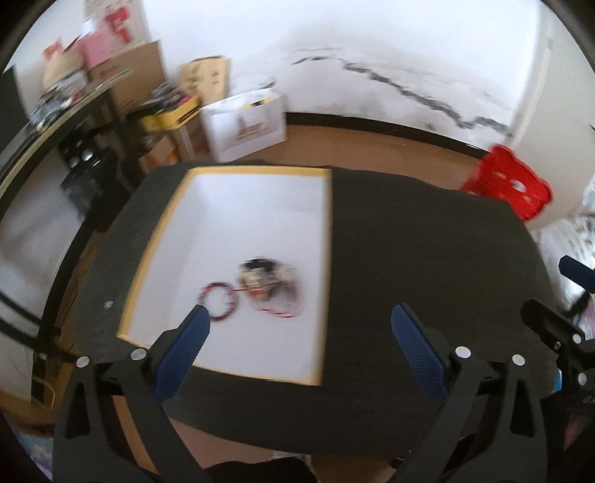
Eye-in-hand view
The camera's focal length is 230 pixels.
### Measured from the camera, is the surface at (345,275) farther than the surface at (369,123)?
no

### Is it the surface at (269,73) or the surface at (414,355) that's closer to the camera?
the surface at (414,355)

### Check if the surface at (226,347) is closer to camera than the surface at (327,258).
yes

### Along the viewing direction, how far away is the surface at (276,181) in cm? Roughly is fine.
~38cm

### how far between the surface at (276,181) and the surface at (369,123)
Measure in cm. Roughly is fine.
~141cm

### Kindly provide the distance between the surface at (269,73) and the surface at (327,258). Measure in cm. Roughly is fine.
~145cm

